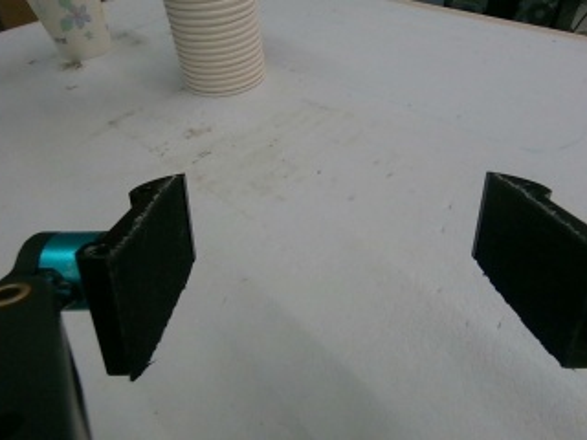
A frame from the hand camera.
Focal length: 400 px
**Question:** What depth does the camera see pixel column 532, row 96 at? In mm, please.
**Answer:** 300

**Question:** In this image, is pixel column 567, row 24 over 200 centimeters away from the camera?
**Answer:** no

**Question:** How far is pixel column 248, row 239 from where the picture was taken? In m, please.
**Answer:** 0.218

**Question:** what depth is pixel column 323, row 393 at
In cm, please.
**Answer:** 15.7

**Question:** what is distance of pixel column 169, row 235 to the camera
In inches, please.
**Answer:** 3.9

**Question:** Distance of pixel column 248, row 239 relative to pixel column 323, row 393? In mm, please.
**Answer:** 92

